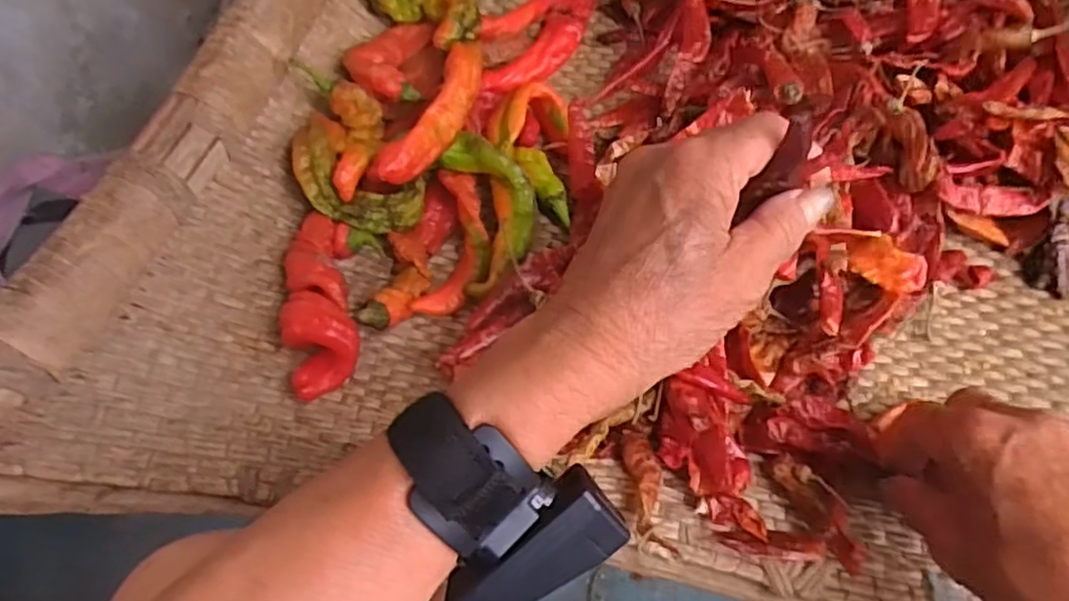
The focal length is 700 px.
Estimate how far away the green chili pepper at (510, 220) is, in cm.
41.5
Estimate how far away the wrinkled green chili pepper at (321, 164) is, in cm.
39.8
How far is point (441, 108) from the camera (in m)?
0.400
